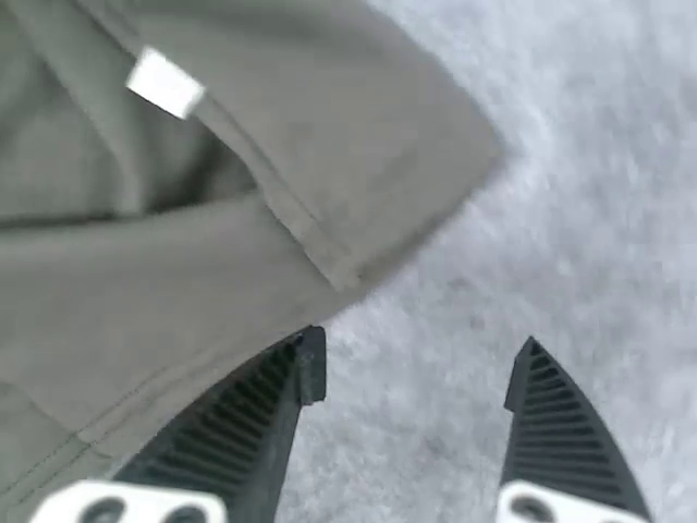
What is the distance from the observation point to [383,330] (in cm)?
18.8

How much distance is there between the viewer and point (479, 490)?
0.725 ft

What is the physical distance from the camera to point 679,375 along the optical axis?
0.690 feet

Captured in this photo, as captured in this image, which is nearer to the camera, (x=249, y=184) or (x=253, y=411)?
(x=253, y=411)

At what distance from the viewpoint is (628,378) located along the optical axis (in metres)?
0.21

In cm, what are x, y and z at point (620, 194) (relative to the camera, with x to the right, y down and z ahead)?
(9.5, -2.4, 17.9)

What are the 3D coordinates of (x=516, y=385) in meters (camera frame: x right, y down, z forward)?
(0.034, 0.027, 0.106)

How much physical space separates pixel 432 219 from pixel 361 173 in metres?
0.03

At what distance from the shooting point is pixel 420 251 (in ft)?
0.59

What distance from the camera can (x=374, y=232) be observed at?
6.73 inches

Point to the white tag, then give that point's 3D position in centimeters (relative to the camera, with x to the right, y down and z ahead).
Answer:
(164, 83), at (-5.6, -5.2, 14.3)

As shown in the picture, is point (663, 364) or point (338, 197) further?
point (663, 364)

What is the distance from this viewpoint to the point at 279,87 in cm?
14.6

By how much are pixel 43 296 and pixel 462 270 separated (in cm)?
14.4

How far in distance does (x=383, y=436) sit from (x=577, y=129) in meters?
0.14

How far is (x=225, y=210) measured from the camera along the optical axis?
0.516ft

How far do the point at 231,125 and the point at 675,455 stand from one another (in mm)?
239

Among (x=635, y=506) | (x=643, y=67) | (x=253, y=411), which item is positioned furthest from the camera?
(x=643, y=67)
